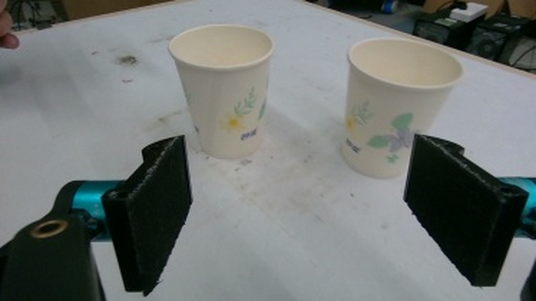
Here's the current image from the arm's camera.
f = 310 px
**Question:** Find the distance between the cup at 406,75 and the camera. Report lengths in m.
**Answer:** around 0.229 meters

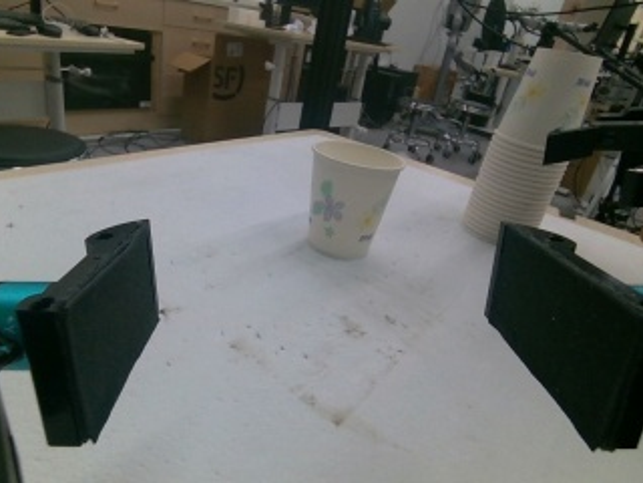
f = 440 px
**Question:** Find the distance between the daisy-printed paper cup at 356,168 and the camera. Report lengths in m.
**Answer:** around 0.314 meters

